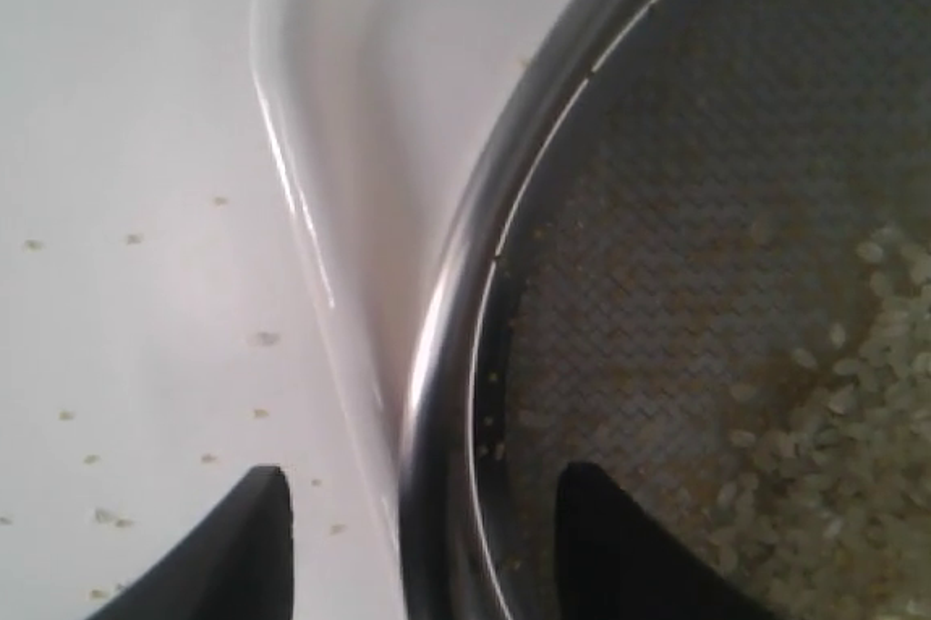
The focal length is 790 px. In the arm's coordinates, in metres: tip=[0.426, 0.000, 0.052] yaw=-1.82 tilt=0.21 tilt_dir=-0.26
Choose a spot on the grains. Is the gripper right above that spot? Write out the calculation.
Grains: at (858, 445)
Going straight down, the gripper lands at: (420, 484)
Offset right in the image: about 0.076 m
Offset up in the image: about 0.006 m
Image right, in the arm's axes = (cos(yaw), sin(yaw)) = (cos(-1.82), sin(-1.82)) = (-0.247, -0.969)
Image up, in the arm's axes = (-sin(yaw), cos(yaw)) = (0.969, -0.247)
Move = offset right * image right + offset up * image up = 0.076 * (-0.247, -0.969) + 0.006 * (0.969, -0.247) = (-0.013, -0.075) m
New position = tip + move = (0.426, 0.000) + (-0.013, -0.075) = (0.413, -0.075) m
Distance to move = sqrt((-0.013)^2 + (-0.075)^2) = 0.076 m
Lined up (within 0.02 m)? 0.076 >= 0.02, so no
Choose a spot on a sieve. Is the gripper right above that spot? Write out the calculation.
Sieve: at (454, 377)
Going straight down, the gripper lands at: (420, 484)
Offset right in the image: about 0.006 m
Offset up in the image: about 0.018 m
Image right, in the arm's axes = (cos(yaw), sin(yaw)) = (cos(-1.82), sin(-1.82)) = (-0.247, -0.969)
Image up, in the arm's axes = (-sin(yaw), cos(yaw)) = (0.969, -0.247)
Move = offset right * image right + offset up * image up = 0.006 * (-0.247, -0.969) + 0.018 * (0.969, -0.247) = (0.016, -0.010) m
New position = tip + move = (0.426, 0.000) + (0.016, -0.010) = (0.442, -0.010) m
Distance to move = sqrt(0.016^2 + (-0.010)^2) = 0.019 m
Lined up (within 0.02 m)? 0.019 < 0.02, so yes
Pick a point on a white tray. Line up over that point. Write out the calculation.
White tray: at (324, 136)
Going straight down, the gripper lands at: (420, 484)
Offset right in the image: about -0.017 m
Offset up in the image: about 0.060 m
Image right, in the arm's axes = (cos(yaw), sin(yaw)) = (cos(-1.82), sin(-1.82)) = (-0.247, -0.969)
Image up, in the arm's axes = (-sin(yaw), cos(yaw)) = (0.969, -0.247)
Move = offset right * image right + offset up * image up = -0.017 * (-0.247, -0.969) + 0.060 * (0.969, -0.247) = (0.062, 0.002) m
New position = tip + move = (0.426, 0.000) + (0.062, 0.002) = (0.488, 0.002) m
Distance to move = sqrt(0.062^2 + 0.002^2) = 0.062 m
Already lined up (within 0.02 m)? 0.062 >= 0.02, so no
